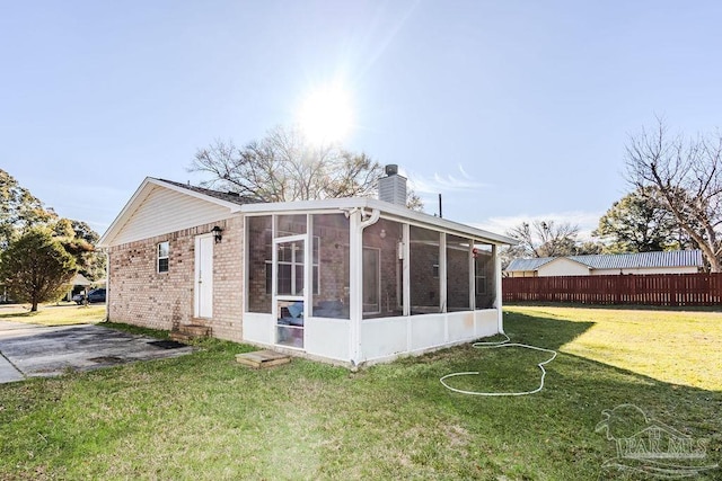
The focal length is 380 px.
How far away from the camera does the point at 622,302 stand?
62.6ft

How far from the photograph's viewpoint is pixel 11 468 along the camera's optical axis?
296 cm

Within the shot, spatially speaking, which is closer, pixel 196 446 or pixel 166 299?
pixel 196 446

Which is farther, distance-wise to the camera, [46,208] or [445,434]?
[46,208]

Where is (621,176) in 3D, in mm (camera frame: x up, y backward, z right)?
(3838, -22844, 15519)

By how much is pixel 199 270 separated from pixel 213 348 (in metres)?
2.19

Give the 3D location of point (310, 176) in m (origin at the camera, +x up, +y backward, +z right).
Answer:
(4.13, -24.61, -3.23)

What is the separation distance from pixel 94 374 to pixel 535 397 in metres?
6.24

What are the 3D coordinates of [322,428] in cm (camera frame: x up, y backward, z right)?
(-182, -370, -38)

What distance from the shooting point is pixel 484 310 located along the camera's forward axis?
30.1ft

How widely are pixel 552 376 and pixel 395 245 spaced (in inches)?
184

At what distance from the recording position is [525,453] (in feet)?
10.4

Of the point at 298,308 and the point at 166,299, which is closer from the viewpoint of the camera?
the point at 298,308

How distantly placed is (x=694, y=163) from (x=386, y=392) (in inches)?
961

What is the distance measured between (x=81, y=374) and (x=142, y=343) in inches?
122

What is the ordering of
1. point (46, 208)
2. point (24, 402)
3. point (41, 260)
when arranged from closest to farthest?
point (24, 402), point (41, 260), point (46, 208)

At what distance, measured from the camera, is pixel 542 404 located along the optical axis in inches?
171

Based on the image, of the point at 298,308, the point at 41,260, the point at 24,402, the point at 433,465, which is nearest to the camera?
the point at 433,465

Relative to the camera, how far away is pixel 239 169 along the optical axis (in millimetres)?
25344

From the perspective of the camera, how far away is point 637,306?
1783 cm

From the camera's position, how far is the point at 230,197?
10000 mm

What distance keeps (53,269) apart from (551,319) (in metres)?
23.4

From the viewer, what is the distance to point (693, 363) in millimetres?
6332
